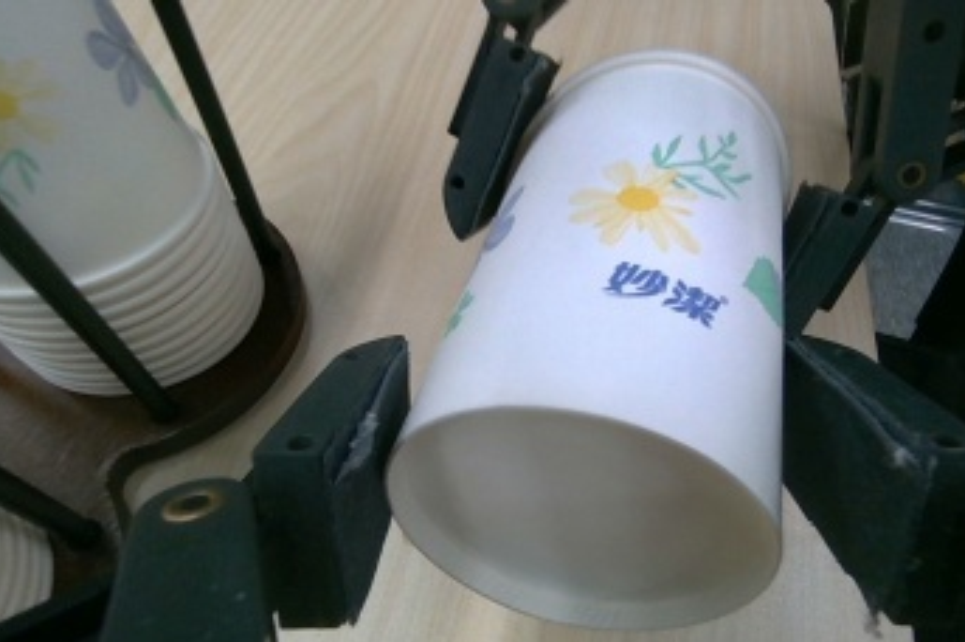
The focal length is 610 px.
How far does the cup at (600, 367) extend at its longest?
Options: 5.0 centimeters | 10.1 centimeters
10.1 centimeters
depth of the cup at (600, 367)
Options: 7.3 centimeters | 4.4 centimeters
7.3 centimeters
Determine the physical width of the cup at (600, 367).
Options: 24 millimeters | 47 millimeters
47 millimeters
